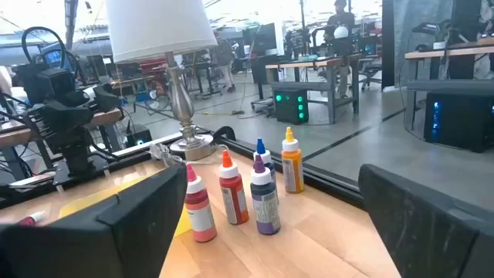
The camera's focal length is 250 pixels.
**Describe the small bottle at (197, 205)'s position with the gripper's fingertips as the reference point: three values x, y, z in mm, camera axes x right, y up, z backward.**
(-77, -75, -238)

